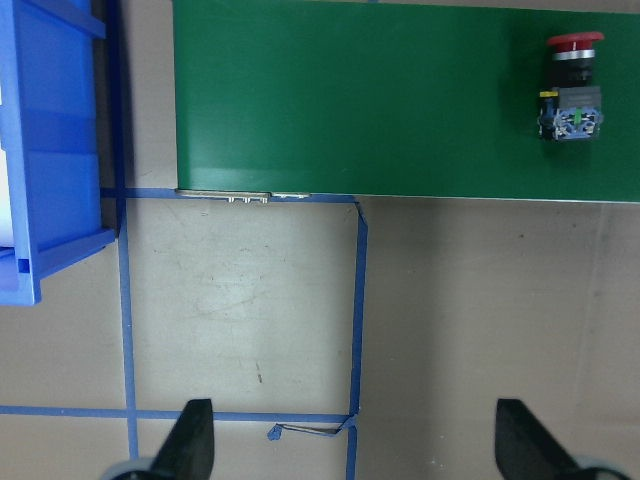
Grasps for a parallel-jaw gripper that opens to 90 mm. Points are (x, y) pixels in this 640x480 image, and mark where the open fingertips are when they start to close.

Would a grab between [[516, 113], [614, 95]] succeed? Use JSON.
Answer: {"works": true}

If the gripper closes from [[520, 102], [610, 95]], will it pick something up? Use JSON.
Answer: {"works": true}

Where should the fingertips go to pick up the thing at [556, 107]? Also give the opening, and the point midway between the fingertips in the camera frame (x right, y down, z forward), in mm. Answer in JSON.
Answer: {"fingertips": [[570, 145], [572, 29]], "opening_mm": 90, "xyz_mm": [199, -123, 370]}

